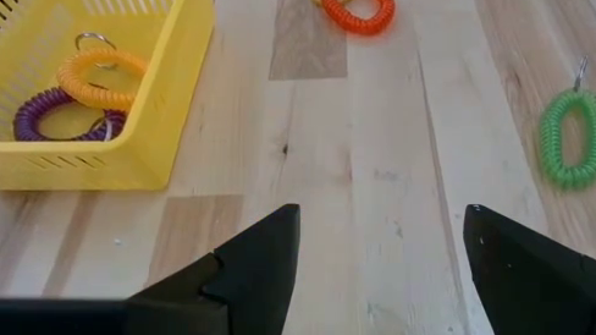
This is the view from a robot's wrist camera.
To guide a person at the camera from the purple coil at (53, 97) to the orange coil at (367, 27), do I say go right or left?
right
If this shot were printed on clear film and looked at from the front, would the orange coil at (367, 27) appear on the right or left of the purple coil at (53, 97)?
right
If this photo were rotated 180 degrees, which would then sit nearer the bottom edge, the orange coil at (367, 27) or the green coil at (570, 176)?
the orange coil
